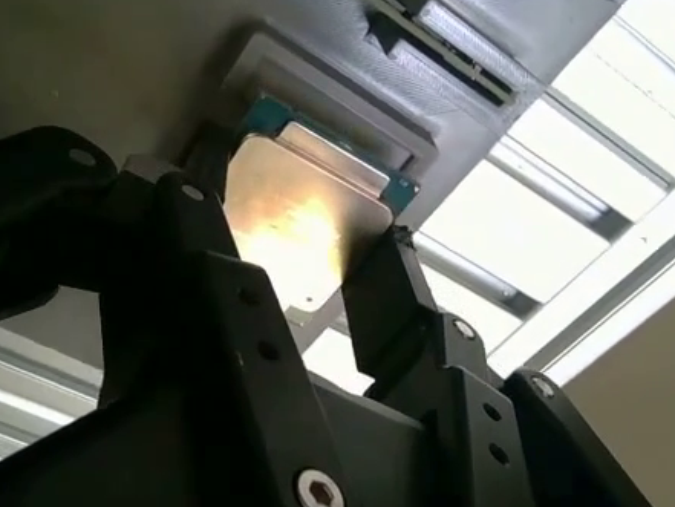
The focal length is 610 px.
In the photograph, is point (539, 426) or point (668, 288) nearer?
point (539, 426)

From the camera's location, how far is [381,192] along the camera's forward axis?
147 mm

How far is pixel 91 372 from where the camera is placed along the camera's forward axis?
21.9 cm

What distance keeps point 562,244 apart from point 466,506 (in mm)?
147

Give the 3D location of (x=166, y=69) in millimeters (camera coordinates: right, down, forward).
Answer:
(-45, -48, 152)

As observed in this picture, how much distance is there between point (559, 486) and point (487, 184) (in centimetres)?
10.6

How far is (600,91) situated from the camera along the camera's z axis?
0.177 metres

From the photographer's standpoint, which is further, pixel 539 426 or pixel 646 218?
pixel 646 218

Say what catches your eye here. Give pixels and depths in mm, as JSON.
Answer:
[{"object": "chip", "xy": [302, 218], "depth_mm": 148}]

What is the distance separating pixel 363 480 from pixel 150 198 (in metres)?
0.066

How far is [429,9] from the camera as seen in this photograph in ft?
0.419

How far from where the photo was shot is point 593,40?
16.7cm

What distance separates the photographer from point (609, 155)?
0.620ft

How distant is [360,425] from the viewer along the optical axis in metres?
0.086

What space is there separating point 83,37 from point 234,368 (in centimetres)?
11.3

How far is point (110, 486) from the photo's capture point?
61 mm

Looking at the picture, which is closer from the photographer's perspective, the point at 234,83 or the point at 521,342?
the point at 234,83

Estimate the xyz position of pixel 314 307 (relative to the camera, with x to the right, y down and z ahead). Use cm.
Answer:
(-0.6, 1.4, 16.0)
